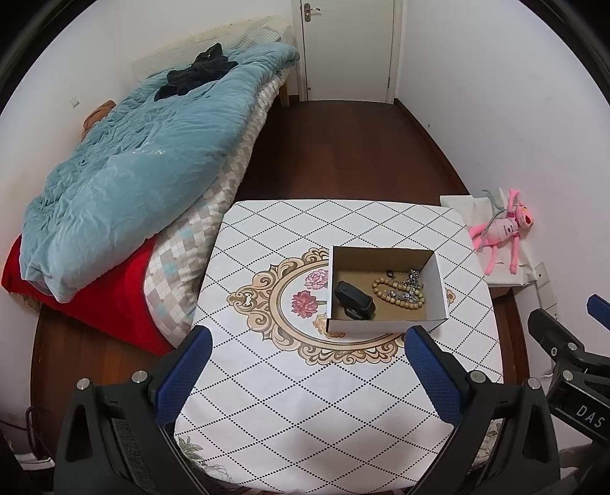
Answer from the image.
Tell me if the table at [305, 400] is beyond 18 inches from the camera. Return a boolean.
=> False
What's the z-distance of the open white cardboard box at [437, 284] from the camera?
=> 13.0 inches.
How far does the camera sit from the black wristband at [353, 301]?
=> 13.3 inches.
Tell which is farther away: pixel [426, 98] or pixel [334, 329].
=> Pixel [426, 98].
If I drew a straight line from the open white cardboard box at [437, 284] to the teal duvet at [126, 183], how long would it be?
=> 24.1 inches.
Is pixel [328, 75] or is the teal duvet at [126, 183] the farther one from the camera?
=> Pixel [328, 75].
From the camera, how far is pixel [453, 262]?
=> 16.3 inches.
